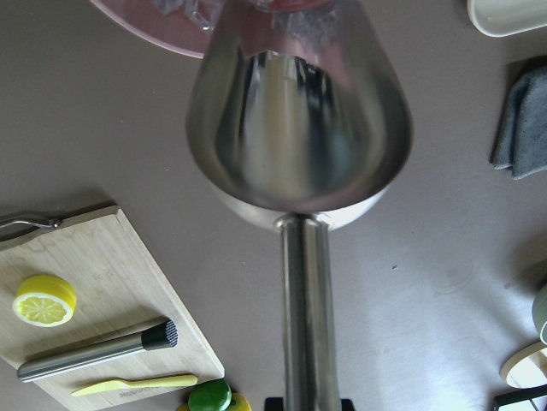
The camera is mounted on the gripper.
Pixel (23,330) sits 0.468 metres from the camera.
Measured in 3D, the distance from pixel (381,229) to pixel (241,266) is 0.172 metres.
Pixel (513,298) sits 0.580 metres from the camera.
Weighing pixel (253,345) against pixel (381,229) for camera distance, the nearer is pixel (381,229).
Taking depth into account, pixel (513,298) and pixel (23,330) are 0.659 metres apart.
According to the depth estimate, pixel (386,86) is 0.139 metres from the camera.
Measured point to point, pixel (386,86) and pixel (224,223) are 0.313 metres apart.
